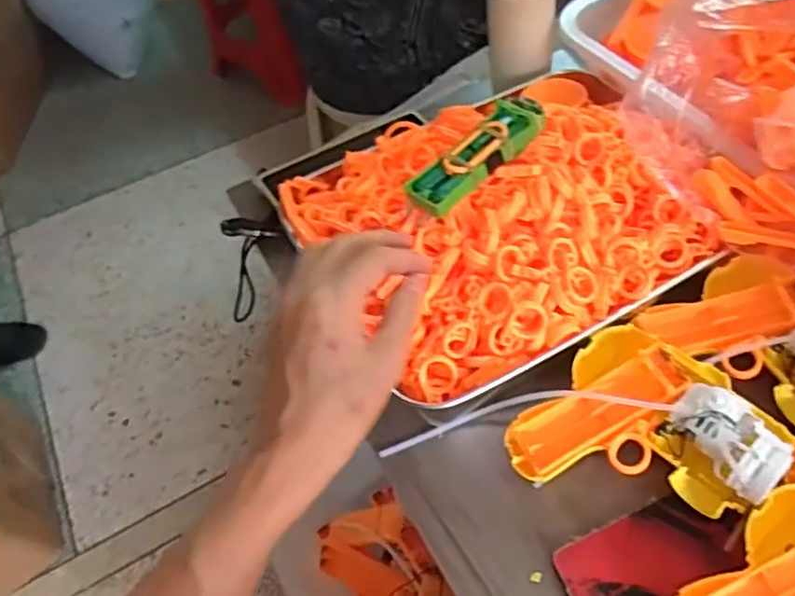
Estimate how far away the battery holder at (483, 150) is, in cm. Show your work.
Edge pixels: (418, 208), (536, 101)
Real size ≈ 10.8 cm
Size in pixels = sqrt((536 - 418)^2 + (208 - 101)^2) = 159 px
Focal length ≈ 660 px
Depth = focal length * real size / size in pixels = 660 * 10.8 / 159 = 44.8 cm
